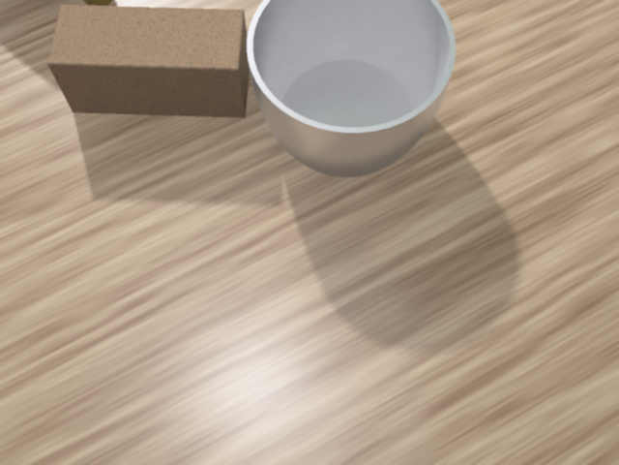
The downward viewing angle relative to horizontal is 66°.
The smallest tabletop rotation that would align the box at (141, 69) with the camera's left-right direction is 2°.
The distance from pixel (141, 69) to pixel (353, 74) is 137 millimetres.
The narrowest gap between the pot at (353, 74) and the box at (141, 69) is 8 millimetres.
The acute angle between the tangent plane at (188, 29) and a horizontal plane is 0°.
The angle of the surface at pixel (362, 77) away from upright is 90°.
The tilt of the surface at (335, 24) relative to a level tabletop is 78°.
